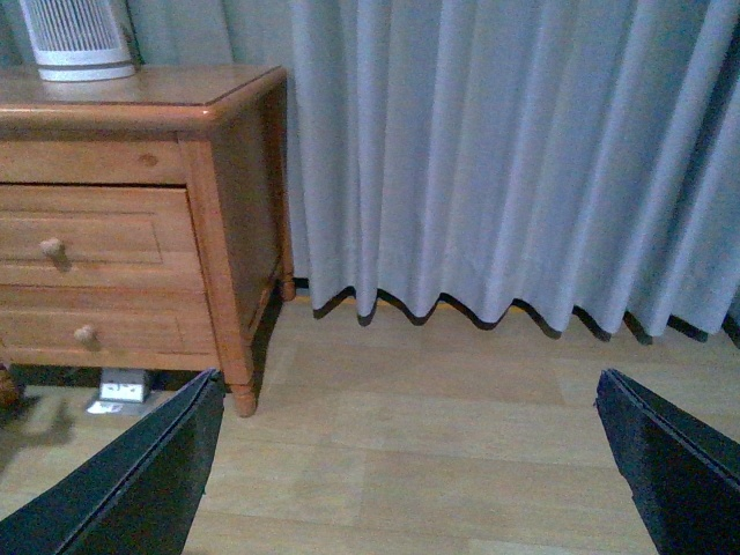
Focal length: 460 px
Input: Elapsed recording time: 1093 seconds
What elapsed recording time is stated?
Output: 1093 seconds
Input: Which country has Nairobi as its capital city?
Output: Kenya
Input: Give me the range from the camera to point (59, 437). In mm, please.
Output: 758mm
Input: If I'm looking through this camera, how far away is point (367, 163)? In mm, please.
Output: 828mm
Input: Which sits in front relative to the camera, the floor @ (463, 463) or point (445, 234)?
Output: the floor @ (463, 463)
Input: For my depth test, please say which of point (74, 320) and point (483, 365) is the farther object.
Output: point (483, 365)
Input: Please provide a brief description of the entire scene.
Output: The photo shows a dim room with a pale plank floor and long, pale blue-grey curtains hanging across the back. A wooden chest of drawers stands at the left with a white, ribbed object on top, and a small pale object lies on the floor beneath it. Two dark gripper fingers extend into the view from the lower corners.
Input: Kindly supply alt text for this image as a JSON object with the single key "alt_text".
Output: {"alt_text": "A wooden chest of drawers beside long pale curtains in a dim room, with two dark gripper fingers in the foreground."}
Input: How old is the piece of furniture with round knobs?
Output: Its age cannot be determined from the photo.
